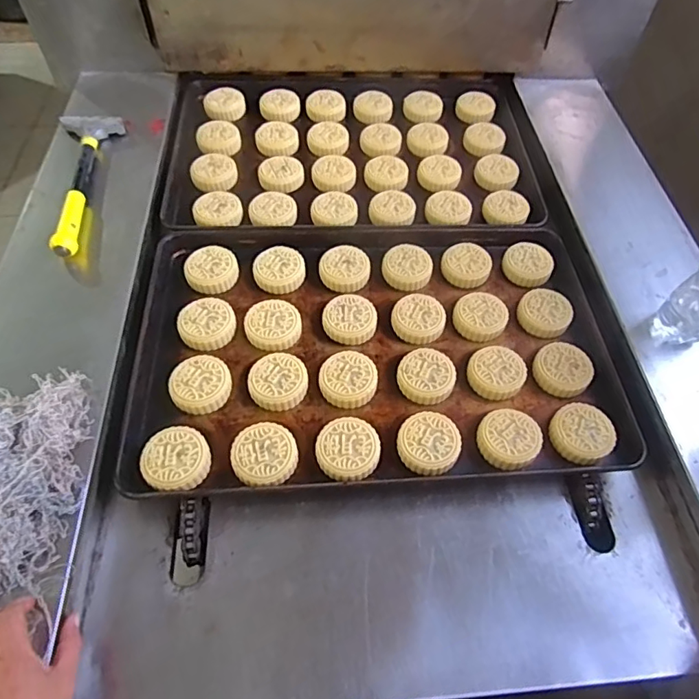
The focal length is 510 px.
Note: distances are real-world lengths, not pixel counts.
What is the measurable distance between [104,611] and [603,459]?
567mm

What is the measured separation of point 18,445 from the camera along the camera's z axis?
0.52 m

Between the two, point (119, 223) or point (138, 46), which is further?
point (138, 46)

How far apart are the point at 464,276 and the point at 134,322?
0.46 meters

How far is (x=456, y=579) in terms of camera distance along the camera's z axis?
53.6cm

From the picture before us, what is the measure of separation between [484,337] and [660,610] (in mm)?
368

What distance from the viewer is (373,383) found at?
2.085ft

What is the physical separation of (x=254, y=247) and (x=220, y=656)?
0.52 metres

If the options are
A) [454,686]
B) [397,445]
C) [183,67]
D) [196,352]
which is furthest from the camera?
[183,67]

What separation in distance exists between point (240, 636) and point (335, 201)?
606 millimetres

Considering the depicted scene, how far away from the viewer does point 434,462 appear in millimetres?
572

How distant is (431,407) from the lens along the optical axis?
0.64 metres

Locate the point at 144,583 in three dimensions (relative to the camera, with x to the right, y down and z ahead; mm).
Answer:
(-211, 242, 533)

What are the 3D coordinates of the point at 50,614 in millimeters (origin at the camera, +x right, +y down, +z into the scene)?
(-270, 240, 471)

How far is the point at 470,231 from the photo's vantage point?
2.579ft

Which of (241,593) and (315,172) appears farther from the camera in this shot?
(315,172)

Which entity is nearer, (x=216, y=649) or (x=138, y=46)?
(x=216, y=649)

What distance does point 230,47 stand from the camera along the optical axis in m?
0.93

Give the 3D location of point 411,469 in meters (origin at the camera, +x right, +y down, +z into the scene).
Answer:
(0.071, 0.137, 0.583)

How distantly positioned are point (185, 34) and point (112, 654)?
3.063ft

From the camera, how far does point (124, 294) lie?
0.69m

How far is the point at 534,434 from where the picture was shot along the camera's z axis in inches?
23.27

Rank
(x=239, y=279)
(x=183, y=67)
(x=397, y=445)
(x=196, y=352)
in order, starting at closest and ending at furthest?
(x=397, y=445) → (x=196, y=352) → (x=239, y=279) → (x=183, y=67)
